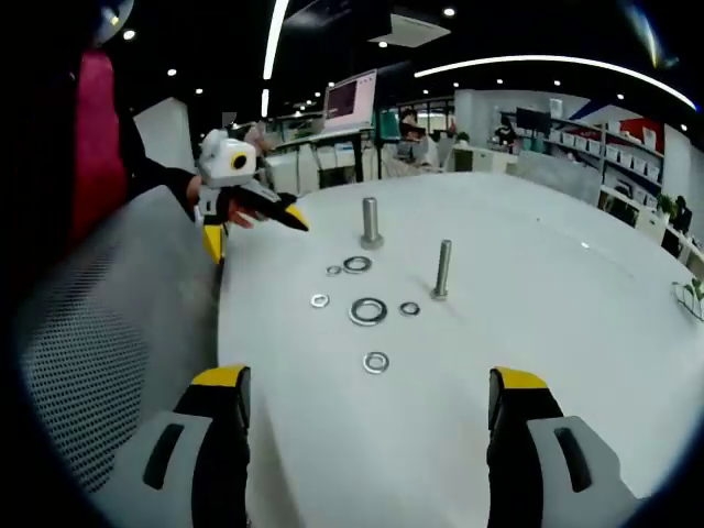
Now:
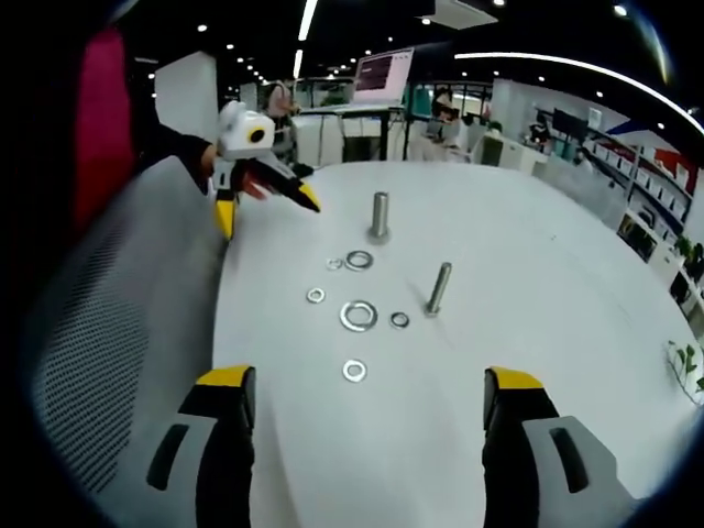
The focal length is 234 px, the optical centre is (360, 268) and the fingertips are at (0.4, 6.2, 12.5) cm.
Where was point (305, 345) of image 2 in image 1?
[317, 347]
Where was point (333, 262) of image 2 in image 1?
[331, 269]
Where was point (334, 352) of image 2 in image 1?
[348, 348]
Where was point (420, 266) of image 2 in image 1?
[420, 259]
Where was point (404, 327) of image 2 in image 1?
[415, 314]
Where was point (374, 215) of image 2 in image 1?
[365, 221]
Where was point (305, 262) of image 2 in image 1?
[303, 273]
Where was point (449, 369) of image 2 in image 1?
[469, 343]
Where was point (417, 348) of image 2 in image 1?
[432, 331]
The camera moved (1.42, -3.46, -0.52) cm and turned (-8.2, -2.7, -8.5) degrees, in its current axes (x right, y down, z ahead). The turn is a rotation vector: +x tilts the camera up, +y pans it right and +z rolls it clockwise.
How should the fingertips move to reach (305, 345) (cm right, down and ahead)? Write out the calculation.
In image 1: (317, 347)
Lens distortion: small
With the camera's turn undone = (317, 347) rotated by (8.2, 2.7, 8.5) degrees = (321, 305)
Disparity in y = 305 − 345 = -40 px
Pixels from centre = 305 − 268 = 37 px
Depth = (focal length × move down − pixels from centre × move ahead) / disparity = (234 × (-3.46) − 37 × (-0.52)) / (-40) = (-809.64 − (-19.24)) / (-40) = -790.4 / (-40) = 19.8 cm
Right of the camera ≈ -4.9 cm
Down from the camera ≈ 6.9 cm
Offset = (right, down, depth) − fingertips = (-4.9, 6.9, 19.8) − (0.4, 6.2, 12.5) = (-5.3, 0.7, 7.3) cm
Between the fingers? no
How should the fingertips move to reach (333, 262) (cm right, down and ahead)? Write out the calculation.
In image 1: (331, 269)
Lens distortion: small
With the camera's turn undone = (331, 269) rotated by (8.2, 2.7, 8.5) degrees = (345, 232)
Disparity in y = 232 − 262 = -30 px
Pixels from centre = 232 − 268 = -36 px
Depth = (focal length × move down − pixels from centre × move ahead) / disparity = (234 × (-3.46) − (-36) × (-0.52)) / (-30) = (-809.64 − 18.72) / (-30) = -828.36 / (-30) = 27.6 cm
Right of the camera = (x − centre x) × depth / focal length = (333 − 360) × 27.6 / 234 = -3.2 cm
Down from the camera = (y − centre y) × depth / focal length = (262 − 268) × 27.6 / 234 = -0.7 cm
Offset = (right, down, depth) − fingertips = (-3.2, -0.7, 27.6) − (0.4, 6.2, 12.5) = (-3.6, -6.9, 15.1) cm
Between the fingers? no
